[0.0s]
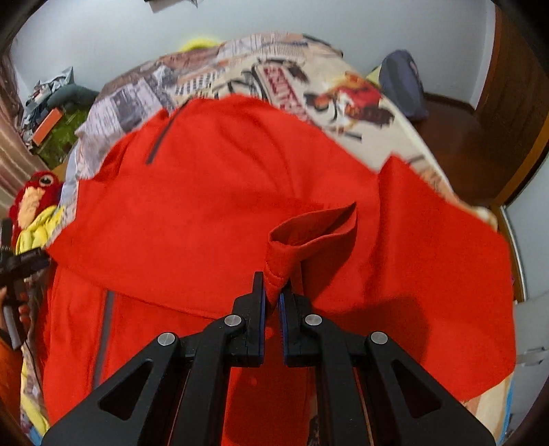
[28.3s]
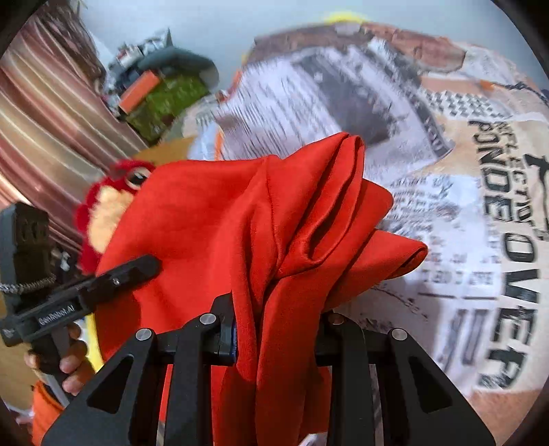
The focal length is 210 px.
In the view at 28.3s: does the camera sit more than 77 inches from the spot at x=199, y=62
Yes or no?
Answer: no
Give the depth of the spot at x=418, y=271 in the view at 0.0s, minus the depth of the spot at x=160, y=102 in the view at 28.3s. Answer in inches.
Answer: -33.7 inches
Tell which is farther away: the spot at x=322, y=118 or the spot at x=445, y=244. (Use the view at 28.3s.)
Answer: the spot at x=322, y=118
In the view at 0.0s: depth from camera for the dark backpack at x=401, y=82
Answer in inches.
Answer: 31.8 inches
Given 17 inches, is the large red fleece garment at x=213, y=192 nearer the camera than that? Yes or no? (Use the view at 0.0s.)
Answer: yes
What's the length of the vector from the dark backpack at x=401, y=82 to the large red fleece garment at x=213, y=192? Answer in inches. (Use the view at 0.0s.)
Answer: 50.8 inches
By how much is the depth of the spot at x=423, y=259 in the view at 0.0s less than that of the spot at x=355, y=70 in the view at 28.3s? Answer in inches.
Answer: 3.4 inches
